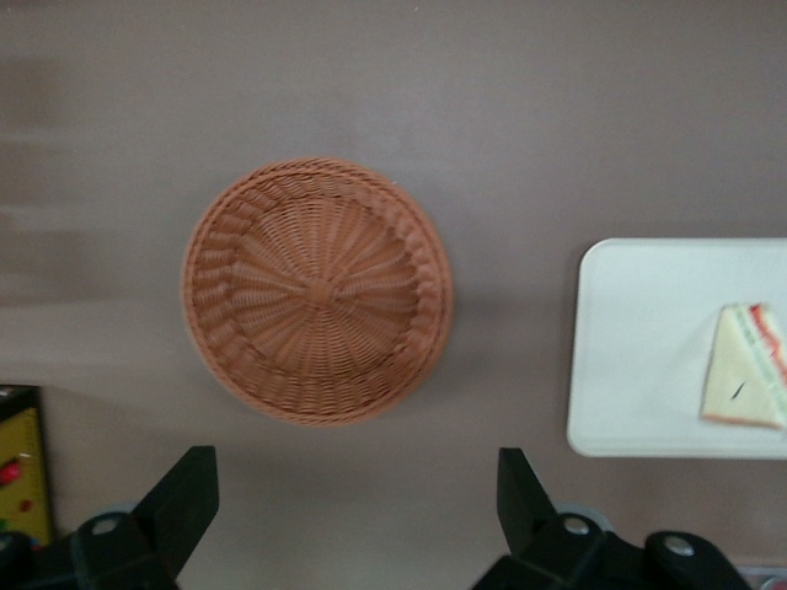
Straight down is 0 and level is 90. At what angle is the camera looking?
10°
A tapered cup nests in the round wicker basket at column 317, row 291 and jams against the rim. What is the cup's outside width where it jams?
27 cm
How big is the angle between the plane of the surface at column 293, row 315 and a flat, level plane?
3°
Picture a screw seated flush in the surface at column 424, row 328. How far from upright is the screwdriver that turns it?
54°
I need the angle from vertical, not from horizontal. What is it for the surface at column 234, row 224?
33°
